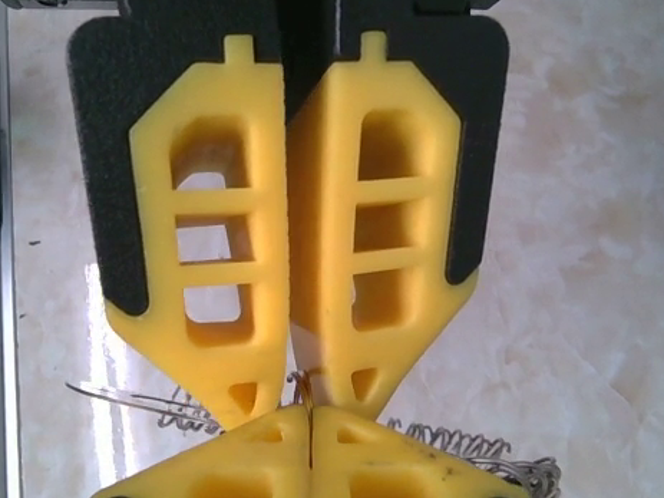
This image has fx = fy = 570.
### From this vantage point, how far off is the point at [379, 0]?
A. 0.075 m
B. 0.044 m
A.

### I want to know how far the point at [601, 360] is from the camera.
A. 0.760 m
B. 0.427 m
B.

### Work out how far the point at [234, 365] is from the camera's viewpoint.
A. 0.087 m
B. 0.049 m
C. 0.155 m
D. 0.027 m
A.

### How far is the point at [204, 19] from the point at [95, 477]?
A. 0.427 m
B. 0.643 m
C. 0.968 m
A.

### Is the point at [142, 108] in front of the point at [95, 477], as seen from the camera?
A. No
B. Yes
B.

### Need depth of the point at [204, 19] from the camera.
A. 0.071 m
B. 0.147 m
A.

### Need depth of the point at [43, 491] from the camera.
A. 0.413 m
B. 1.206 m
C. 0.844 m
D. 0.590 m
A.

